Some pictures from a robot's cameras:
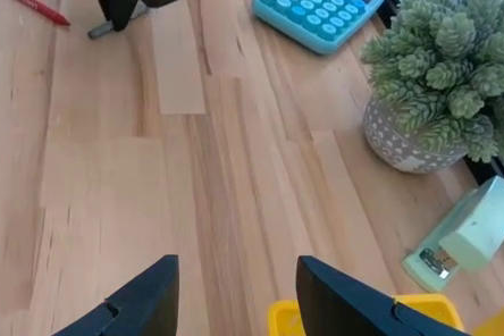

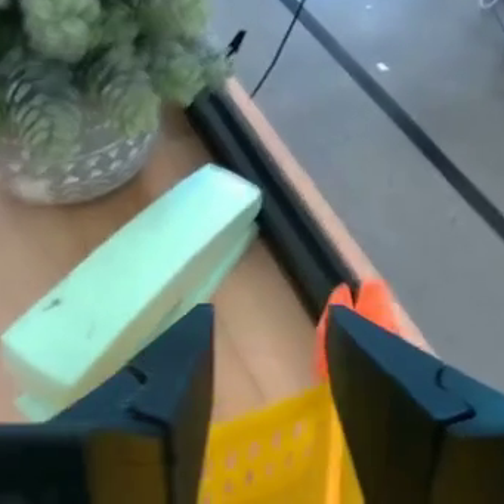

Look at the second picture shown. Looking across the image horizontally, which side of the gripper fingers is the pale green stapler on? left
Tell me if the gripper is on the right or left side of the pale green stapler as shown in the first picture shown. left
